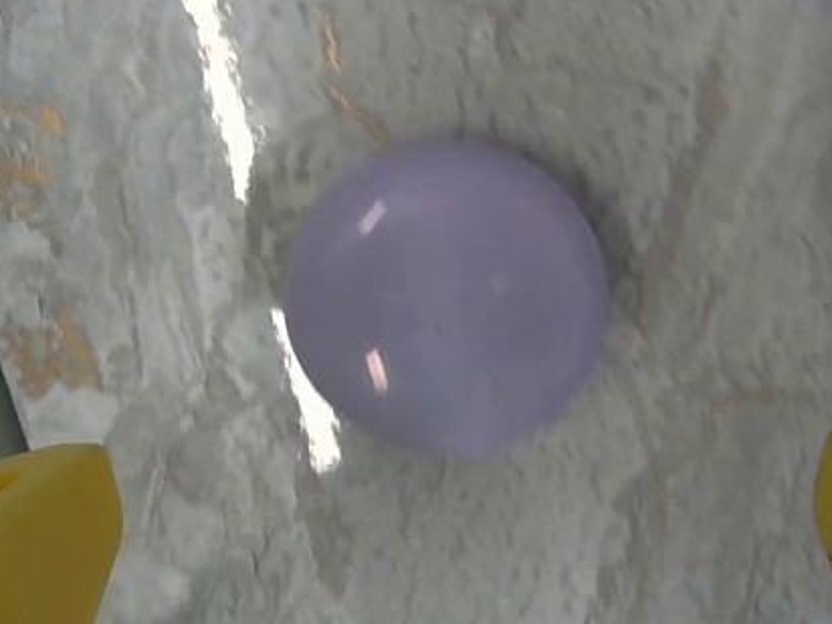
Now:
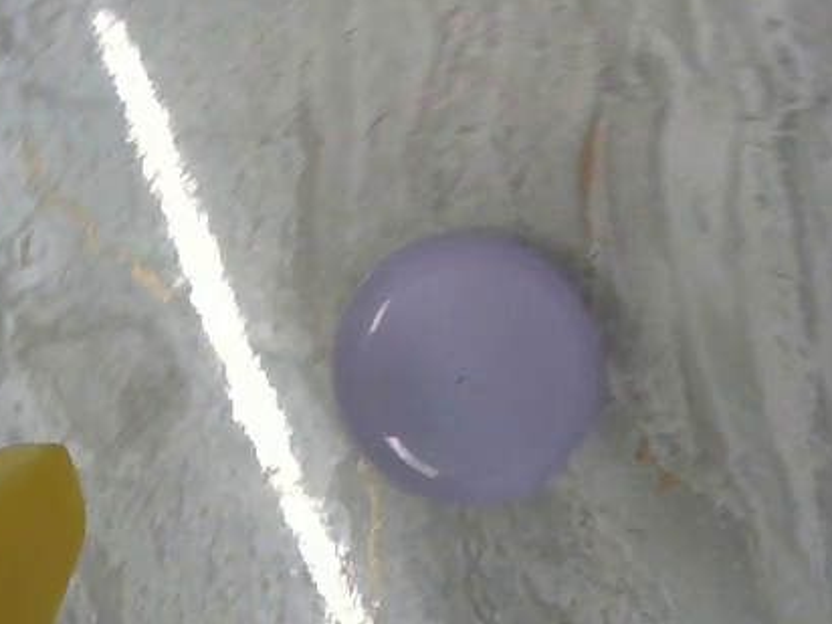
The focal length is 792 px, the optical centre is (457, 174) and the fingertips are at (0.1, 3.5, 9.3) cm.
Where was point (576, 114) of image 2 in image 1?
out of view
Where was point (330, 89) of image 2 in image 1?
[755, 51]
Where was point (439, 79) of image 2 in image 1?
out of view
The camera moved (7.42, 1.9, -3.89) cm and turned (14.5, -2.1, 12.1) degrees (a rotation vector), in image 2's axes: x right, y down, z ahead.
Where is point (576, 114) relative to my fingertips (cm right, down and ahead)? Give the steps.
Same point in image 1: out of view, so can't triangulate
Estimated depth: about 15.6 cm
Right of the camera = (x - centre x) * depth / focal length = (576 - 457) * 15.6 / 792 = 2.3 cm
Down from the camera = (y - centre y) * depth / focal length = (114 - 174) * 15.6 / 792 = -1.2 cm
Offset = (right, down, depth) - fingertips = (2.3, -1.2, 15.6) - (0.1, 3.5, 9.3) = (2.2, -4.7, 6.3) cm
Would closing now pinch that exact spot? no
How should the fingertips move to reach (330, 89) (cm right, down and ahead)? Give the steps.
Same point in image 1: (755, 51)
Lens distortion: small
Without the rotation = (755, 51) rotated by (-14.5, 2.1, -12.1) degrees = (772, 188)
Shift in x = 772 - 330 = 442 px
Pixels from centre = 772 - 457 = 315 px
Depth = (focal length * move right - pixels from centre * move ahead) / shift = (792 * 7.42 - 315 * (-3.89)) / 442 = (5876.64 - (-1225.35)) / 442 = 7101.99 / 442 = 16.1 cm
Right of the camera = (x - centre x) * depth / focal length = (330 - 457) * 16.1 / 792 = -2.6 cm
Down from the camera = (y - centre y) * depth / focal length = (89 - 174) * 16.1 / 792 = -1.7 cm
Offset = (right, down, depth) - fingertips = (-2.6, -1.7, 16.1) - (0.1, 3.5, 9.3) = (-2.7, -5.2, 6.8) cm
Would closing now pinch that exact spot? no
